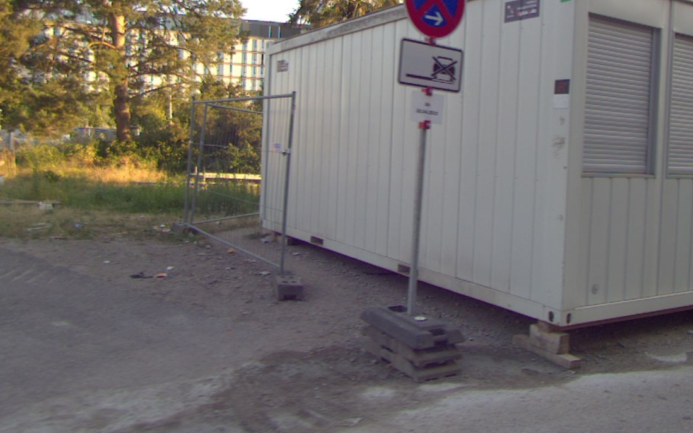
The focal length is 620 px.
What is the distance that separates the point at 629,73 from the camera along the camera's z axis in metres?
5.00

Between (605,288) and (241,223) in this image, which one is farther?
(241,223)

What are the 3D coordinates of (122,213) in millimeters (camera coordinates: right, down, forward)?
(-4134, -66, 11619)

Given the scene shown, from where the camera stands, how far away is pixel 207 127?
2597 centimetres

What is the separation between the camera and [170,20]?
2313 cm

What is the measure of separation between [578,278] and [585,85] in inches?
57.3

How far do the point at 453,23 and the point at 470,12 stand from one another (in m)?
0.21

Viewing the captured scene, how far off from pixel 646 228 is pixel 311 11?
4145mm

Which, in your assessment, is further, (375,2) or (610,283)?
(610,283)

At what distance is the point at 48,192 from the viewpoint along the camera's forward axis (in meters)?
14.6

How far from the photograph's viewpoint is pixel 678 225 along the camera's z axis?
18.2ft

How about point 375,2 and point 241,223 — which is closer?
point 375,2

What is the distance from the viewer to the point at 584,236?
4.86 metres

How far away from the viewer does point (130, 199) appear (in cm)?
1261

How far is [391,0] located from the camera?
422 cm

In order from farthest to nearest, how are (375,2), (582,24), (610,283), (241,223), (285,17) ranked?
(241,223)
(285,17)
(610,283)
(582,24)
(375,2)

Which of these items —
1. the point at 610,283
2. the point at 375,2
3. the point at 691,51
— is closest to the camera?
the point at 375,2

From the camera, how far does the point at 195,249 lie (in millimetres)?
8350

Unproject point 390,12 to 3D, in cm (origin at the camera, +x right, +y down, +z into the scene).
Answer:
(30, -137, 424)

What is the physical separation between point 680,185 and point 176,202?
353 inches

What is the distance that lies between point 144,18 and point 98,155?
8.35m

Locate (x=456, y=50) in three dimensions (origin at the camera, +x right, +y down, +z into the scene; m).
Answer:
(0.87, -1.26, 4.78)

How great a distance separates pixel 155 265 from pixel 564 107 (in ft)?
16.1
